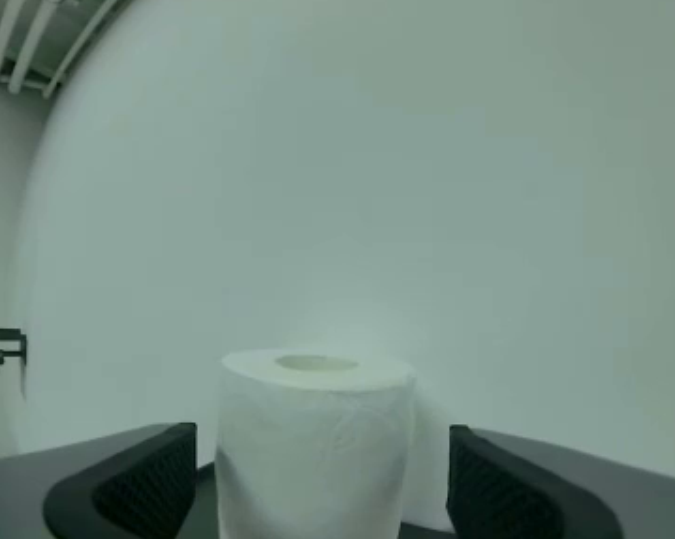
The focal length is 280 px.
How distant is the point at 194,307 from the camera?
227 mm

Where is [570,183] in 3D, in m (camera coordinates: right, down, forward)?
(0.126, -0.048, 0.129)

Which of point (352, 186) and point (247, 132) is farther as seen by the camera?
point (247, 132)

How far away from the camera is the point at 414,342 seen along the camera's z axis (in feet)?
0.497

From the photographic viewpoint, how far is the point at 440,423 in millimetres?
138

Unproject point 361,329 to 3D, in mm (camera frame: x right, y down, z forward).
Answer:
(15, 35, 165)

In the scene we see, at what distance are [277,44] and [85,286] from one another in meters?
0.434

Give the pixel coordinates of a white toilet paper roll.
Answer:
[313, 470]

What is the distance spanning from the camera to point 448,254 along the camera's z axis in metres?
0.152

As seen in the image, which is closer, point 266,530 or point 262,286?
point 266,530

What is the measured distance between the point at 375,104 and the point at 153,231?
0.256m

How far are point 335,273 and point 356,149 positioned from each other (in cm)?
8.5

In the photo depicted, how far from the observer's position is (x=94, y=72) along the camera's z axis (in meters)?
0.631

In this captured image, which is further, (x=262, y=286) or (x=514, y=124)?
(x=262, y=286)

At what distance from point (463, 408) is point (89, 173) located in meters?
0.681

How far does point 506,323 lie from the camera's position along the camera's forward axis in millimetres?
134

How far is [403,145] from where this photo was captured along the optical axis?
17.2 cm

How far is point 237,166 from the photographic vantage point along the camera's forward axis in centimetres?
23.2
